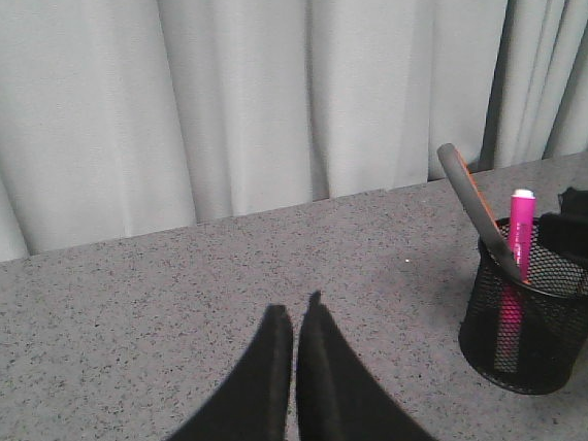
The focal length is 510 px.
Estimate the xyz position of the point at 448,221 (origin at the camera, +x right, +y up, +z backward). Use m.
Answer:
(0.165, 0.000, -0.544)

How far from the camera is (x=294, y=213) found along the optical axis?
1.800 ft

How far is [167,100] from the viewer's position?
0.447 metres

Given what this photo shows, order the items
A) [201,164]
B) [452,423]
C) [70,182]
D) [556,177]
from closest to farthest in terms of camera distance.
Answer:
[452,423] < [70,182] < [201,164] < [556,177]

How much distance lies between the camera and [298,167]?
21.81 inches

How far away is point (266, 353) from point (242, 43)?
0.403m

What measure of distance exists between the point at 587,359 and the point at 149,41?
1.391 ft

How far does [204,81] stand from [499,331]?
1.081ft

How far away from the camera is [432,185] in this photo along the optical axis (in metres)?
0.602

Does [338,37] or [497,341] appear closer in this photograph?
[497,341]

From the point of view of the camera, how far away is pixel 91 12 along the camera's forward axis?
1.264 feet

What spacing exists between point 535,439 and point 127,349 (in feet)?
0.956

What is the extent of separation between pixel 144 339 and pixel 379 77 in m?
0.328

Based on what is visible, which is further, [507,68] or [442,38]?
[507,68]

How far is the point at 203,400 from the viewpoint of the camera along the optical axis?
1.177ft

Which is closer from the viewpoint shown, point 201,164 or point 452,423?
point 452,423

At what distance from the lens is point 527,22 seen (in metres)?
0.558

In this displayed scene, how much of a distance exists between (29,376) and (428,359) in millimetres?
290

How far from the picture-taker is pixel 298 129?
0.531m

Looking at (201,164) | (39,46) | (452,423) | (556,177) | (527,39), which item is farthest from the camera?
(556,177)

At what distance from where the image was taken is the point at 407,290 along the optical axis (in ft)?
1.490

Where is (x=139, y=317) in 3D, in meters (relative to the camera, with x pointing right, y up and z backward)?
(-0.125, -0.079, -0.419)

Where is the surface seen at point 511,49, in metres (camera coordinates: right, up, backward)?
(0.251, 0.197, -0.583)
